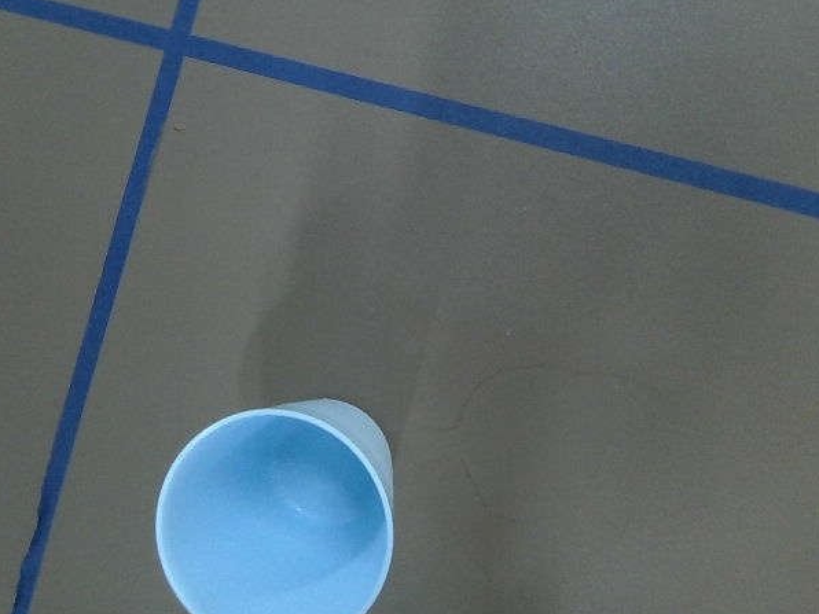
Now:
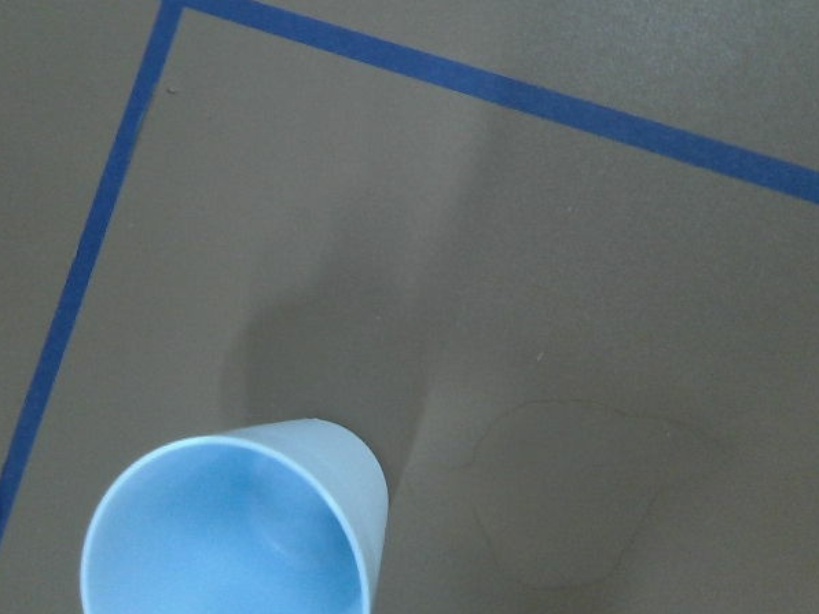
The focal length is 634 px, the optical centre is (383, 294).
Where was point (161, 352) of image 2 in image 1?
[185, 354]
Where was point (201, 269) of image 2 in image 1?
[216, 280]
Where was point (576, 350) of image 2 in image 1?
[538, 325]
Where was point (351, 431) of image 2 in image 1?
[356, 407]
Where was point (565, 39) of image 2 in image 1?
[511, 69]
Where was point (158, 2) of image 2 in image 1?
[161, 53]
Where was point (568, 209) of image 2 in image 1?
[523, 209]
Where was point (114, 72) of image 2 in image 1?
[125, 113]
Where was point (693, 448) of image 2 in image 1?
[636, 397]
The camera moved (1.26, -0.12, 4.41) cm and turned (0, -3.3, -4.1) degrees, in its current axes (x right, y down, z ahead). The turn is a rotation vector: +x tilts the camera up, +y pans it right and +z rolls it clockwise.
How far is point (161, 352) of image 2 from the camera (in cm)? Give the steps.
In image 1: (185, 354)
Lens distortion: small
Without the rotation = (185, 354) rotated by (0, 3.3, 4.1) degrees = (221, 340)
Parallax in x = 221 - 161 = 60 px
Pixels from centre = 221 - 383 = -162 px
Depth = (focal length * move right - pixels from centre * move ahead) / parallax = (634 * 1.26 - (-162) * 4.41) / 60 = (798.84 - (-714.42)) / 60 = 1513.26 / 60 = 25.2 cm
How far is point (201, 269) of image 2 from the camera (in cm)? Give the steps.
In image 1: (216, 280)
Lens distortion: small
Without the rotation = (216, 280) rotated by (0, 3.3, 4.1) degrees = (256, 270)
Parallax in x = 256 - 201 = 55 px
Pixels from centre = 256 - 383 = -127 px
Depth = (focal length * move right - pixels from centre * move ahead) / parallax = (634 * 1.26 - (-127) * 4.41) / 55 = (798.84 - (-560.07)) / 55 = 1358.91 / 55 = 24.7 cm
